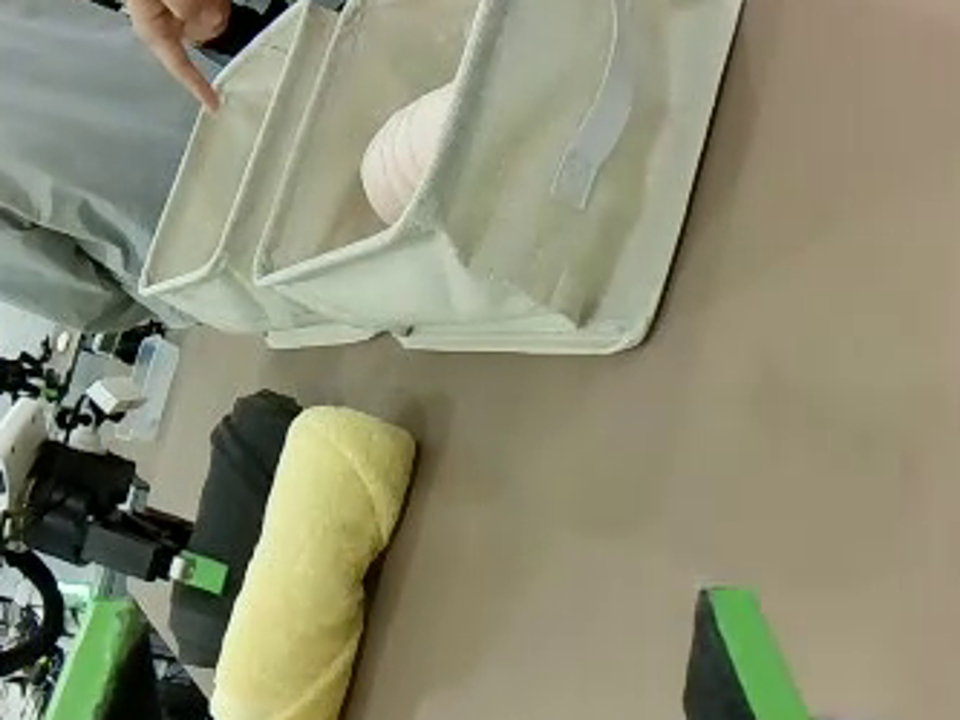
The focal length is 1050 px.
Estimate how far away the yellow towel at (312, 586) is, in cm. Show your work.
Actual size ≈ 7.1 cm
Edge pixels: (247, 568), (361, 601)
Size in pixels = √((361 − 247)² + (601 − 568)²) = 119 px
Depth = focal length × actual size ÷ size in pixels = 1050 × 7.1 ÷ 119 = 62.6 cm
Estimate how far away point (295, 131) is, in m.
0.69
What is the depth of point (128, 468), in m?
0.78
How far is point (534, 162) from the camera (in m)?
0.44
